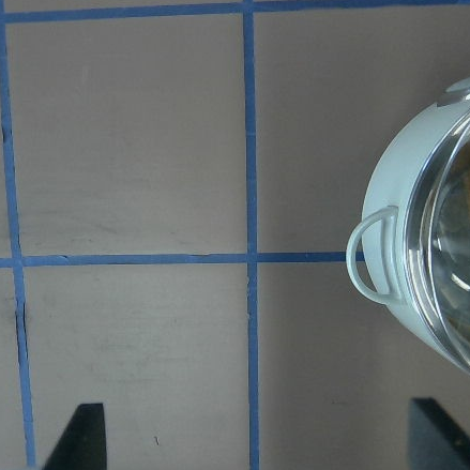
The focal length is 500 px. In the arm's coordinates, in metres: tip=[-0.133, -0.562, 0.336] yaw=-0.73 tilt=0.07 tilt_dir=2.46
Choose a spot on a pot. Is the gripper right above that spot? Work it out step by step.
Pot: pixel (438, 165)
Going straight down, the gripper lands at: (248, 255)
Offset right in the image ≈ 0.131 m
Offset up in the image ≈ 0.083 m
Image right, in the arm's axes = (cos(yaw), sin(yaw)) = (cos(-0.73), sin(-0.73)) = (0.745, -0.667)
Image up, in the arm's axes = (-sin(yaw), cos(yaw)) = (0.667, 0.745)
Move = offset right · image right + offset up · image up = 0.131 · (0.745, -0.667) + 0.083 · (0.667, 0.745) = (0.153, -0.026) m
Target = tip + move = (-0.133, -0.562) + (0.153, -0.026) = (0.020, -0.588) m
Distance to move = √(0.153² + (-0.026)²) = 0.155 m
Lined up (within 0.02 m)? 0.155 ≥ 0.02, so no
